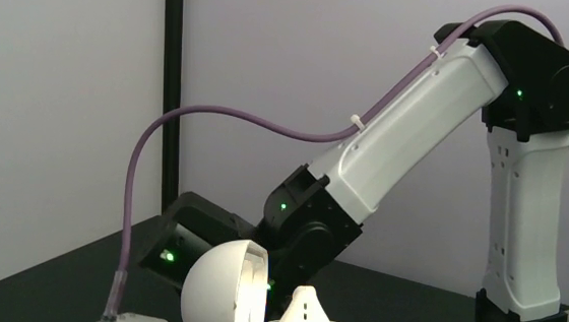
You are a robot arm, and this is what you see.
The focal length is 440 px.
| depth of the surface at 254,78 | 0.952 m. |
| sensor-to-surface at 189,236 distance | 0.344 m. |
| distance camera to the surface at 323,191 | 0.350 m. |
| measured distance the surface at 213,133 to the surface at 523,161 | 0.747 m. |
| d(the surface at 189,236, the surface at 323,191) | 0.109 m. |
